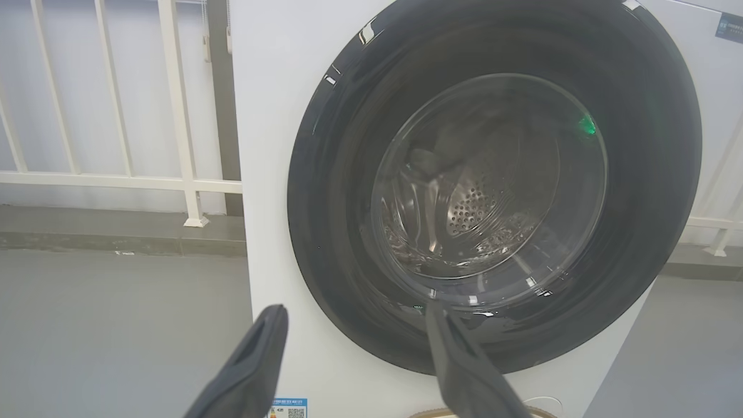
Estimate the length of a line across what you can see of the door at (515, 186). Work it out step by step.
Real size ≈ 45.0 cm
Endpoints: (287, 186), (696, 186)
Apparent size = 696 − 287 = 409 px
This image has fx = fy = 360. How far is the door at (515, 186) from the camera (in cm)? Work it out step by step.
Depth = focal length × real size ÷ apparent size = 360 × 45.0 ÷ 409 = 39.6 cm
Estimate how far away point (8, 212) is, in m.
1.126
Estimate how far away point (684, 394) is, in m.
0.770
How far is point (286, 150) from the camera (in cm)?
37.0
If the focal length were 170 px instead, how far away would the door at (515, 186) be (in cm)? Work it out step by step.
Depth = focal length × real size ÷ apparent size = 170 × 45.0 ÷ 409 = 18.7 cm
